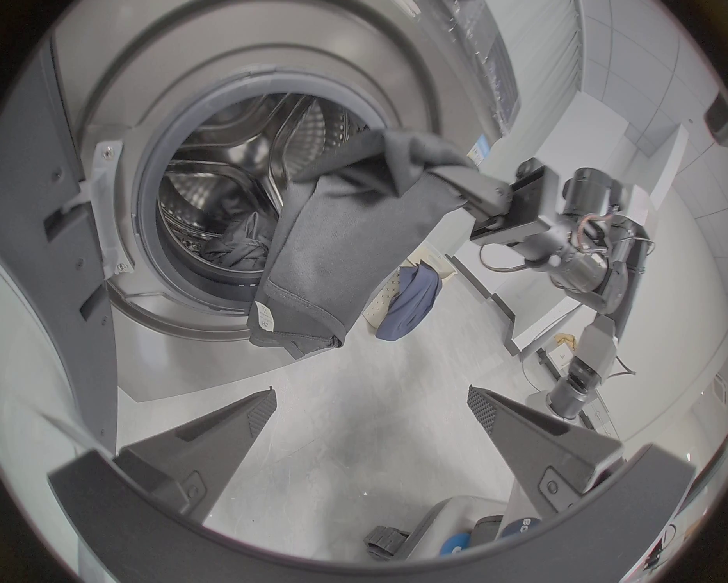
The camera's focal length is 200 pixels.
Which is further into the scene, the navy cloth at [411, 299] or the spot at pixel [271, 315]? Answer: The navy cloth at [411, 299]
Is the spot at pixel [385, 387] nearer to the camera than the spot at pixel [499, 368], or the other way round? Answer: The spot at pixel [385, 387]
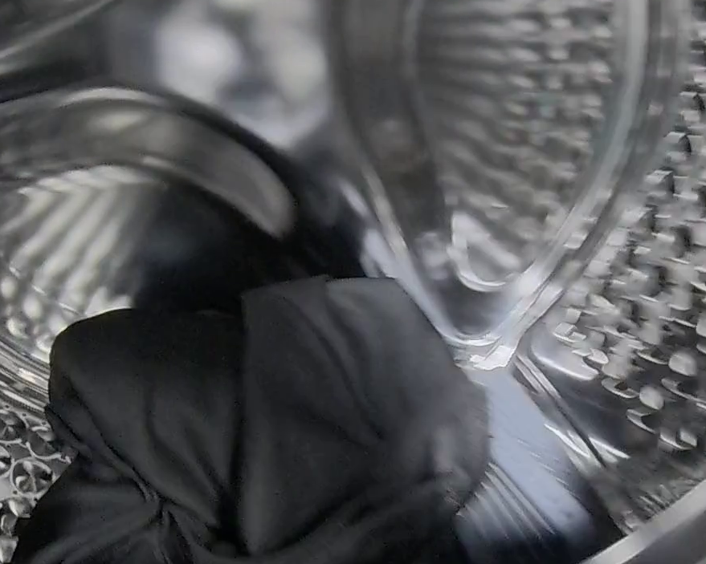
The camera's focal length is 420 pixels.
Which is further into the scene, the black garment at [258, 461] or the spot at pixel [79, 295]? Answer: The spot at pixel [79, 295]
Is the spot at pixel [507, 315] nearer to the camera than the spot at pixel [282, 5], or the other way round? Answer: The spot at pixel [282, 5]
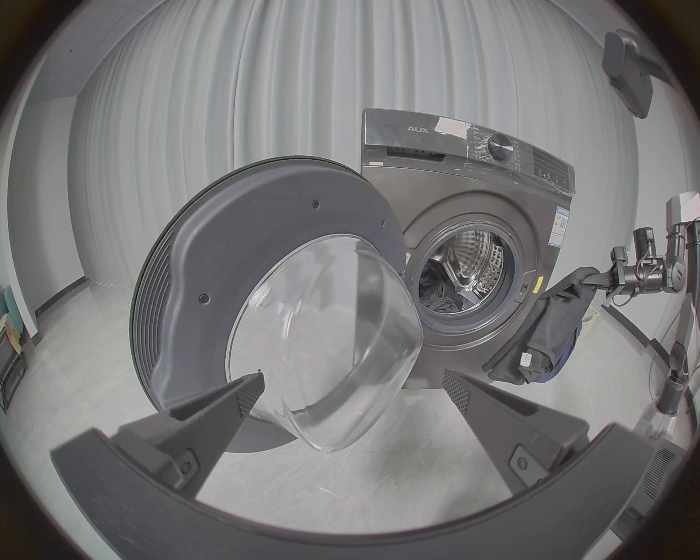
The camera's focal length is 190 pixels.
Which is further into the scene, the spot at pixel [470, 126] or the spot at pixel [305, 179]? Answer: The spot at pixel [470, 126]
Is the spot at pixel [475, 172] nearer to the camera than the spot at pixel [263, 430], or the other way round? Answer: The spot at pixel [263, 430]
